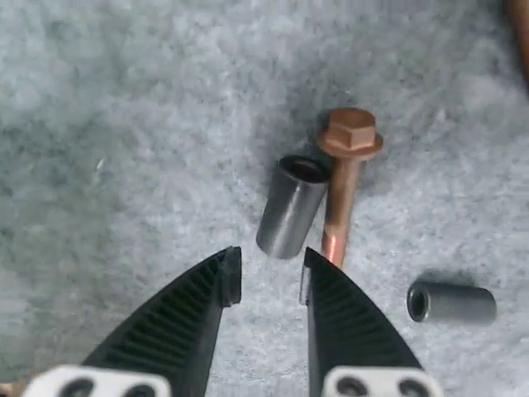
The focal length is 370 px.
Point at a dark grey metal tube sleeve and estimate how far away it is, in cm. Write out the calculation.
Location: (290, 208)
Opposite edges: (272, 257), (309, 156)
Apparent size = √((309 - 272)² + (257 - 156)²) = 108 px
Real size ≈ 3.9 cm
Distance = focal length · real size / apparent size = 370 · 3.9 / 108 = 13.4 cm
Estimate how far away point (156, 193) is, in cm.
13.7
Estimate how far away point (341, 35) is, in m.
0.110
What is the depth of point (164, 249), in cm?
15.2
